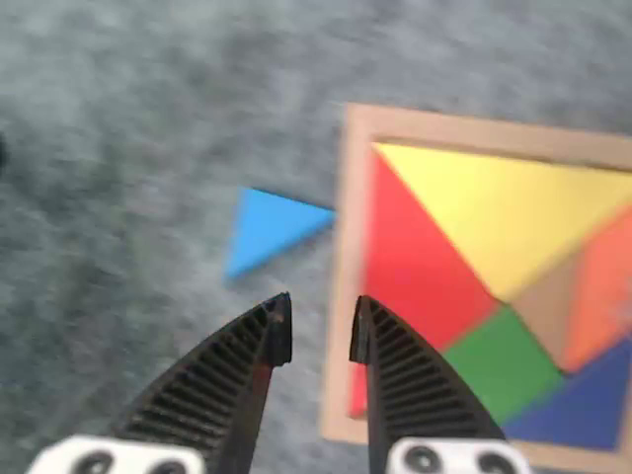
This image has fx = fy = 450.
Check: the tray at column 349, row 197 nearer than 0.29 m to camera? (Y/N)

Y

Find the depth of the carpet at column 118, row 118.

roughly 0.180 m

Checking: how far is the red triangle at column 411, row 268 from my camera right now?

roughly 0.172 m

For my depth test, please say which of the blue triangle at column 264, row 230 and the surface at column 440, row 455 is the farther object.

the blue triangle at column 264, row 230

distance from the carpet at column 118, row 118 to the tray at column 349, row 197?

roughly 0.097 m

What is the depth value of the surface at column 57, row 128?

roughly 0.182 m

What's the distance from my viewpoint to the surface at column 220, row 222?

roughly 0.179 m

